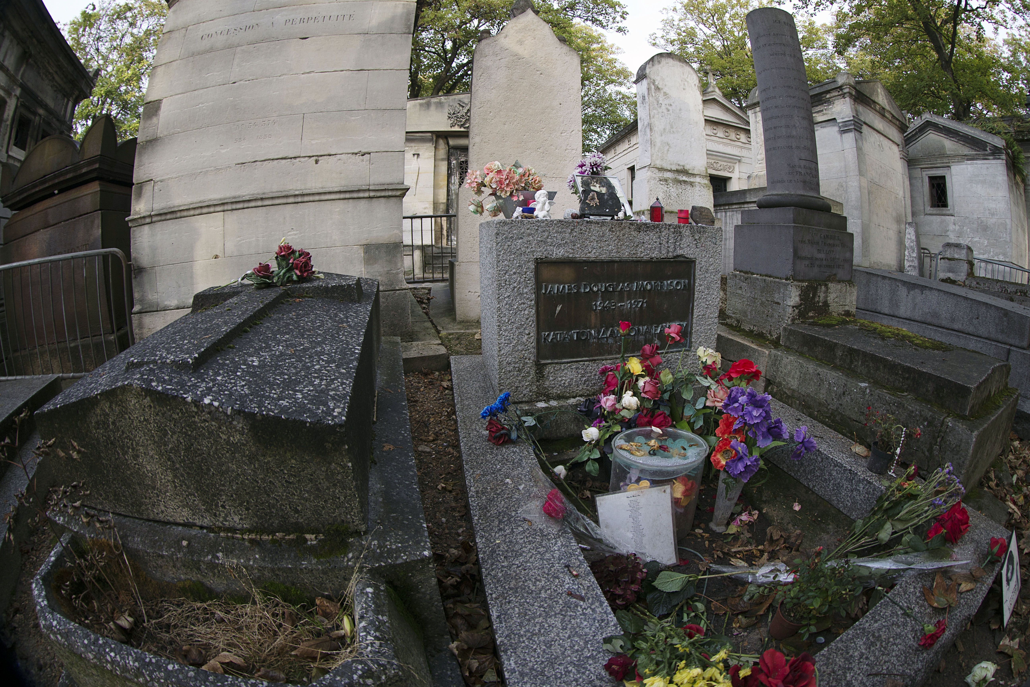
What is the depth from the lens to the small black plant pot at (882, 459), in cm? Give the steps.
Opposite edges: (875, 441), (884, 474)
Physical span across the view: about 18.2 cm
Span in the image = sqrt((884 - 875)^2 + (474 - 441)^2) = 34 px
Focal length: about 510 px
Depth = focal length * physical span / span in the image = 510 * 18.2 / 34 = 273.0 cm
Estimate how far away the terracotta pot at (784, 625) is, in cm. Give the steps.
Opposite edges: (778, 606), (802, 626)
Physical span across the view: about 11.7 cm
Span in the image = sqrt((802 - 778)^2 + (626 - 606)^2) = 31 px
Depth = focal length * physical span / span in the image = 510 * 11.7 / 31 = 192.5 cm
